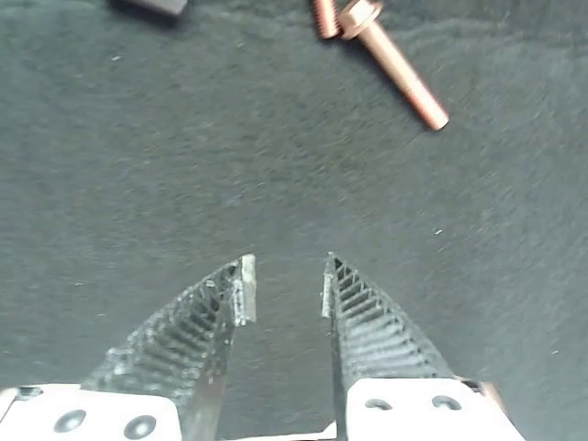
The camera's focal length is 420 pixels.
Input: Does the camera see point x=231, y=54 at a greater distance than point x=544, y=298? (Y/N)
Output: N
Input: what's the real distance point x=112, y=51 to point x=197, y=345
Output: 5.8 inches
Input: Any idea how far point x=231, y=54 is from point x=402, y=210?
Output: 4.4 inches
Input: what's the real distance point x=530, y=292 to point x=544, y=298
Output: 0.4 inches
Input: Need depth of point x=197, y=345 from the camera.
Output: 3.5 inches
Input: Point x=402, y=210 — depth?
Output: 8.4 inches
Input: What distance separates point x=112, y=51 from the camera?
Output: 7.2 inches
